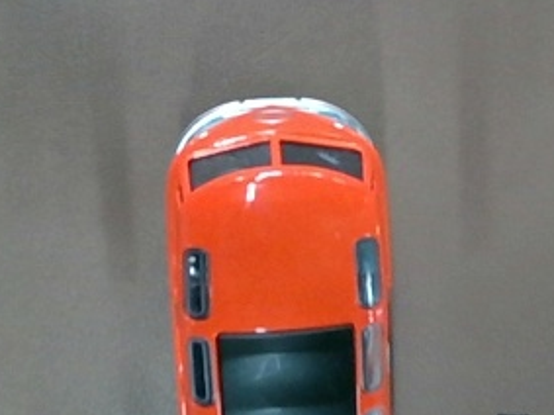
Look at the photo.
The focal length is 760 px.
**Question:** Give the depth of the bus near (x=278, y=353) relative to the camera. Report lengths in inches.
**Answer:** 5.9 inches.

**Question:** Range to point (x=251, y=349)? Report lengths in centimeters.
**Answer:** 15.0 centimeters.

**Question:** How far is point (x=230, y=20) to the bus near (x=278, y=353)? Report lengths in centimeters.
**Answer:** 8.2 centimeters.

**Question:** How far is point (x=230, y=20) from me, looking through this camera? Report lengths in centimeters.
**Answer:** 18.4 centimeters.

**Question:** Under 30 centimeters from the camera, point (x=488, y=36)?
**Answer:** Yes.

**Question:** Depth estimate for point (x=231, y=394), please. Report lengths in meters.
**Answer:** 0.152 meters.

